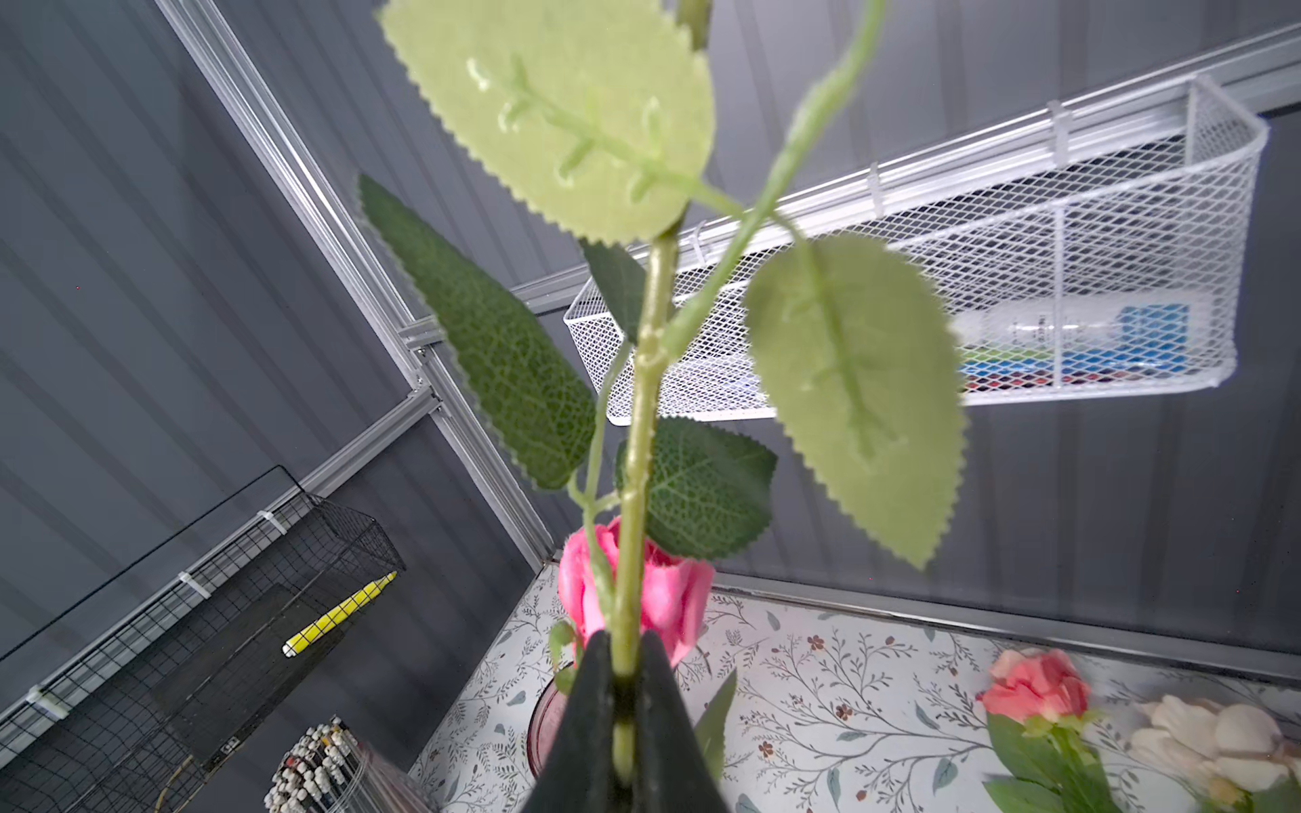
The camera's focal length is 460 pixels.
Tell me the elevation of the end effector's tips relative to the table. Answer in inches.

I'd estimate 18.3in.

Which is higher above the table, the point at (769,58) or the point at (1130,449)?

It's the point at (769,58).

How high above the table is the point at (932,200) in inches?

It's 17.3in up.

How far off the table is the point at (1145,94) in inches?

It's 18.0in up.

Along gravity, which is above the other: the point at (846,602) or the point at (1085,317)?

The point at (1085,317) is higher.

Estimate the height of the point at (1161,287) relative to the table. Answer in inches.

Its height is 15.2in.

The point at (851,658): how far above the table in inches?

Its height is 0.0in.

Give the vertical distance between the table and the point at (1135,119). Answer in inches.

It's 17.6in up.

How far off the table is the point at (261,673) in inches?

Its height is 11.4in.

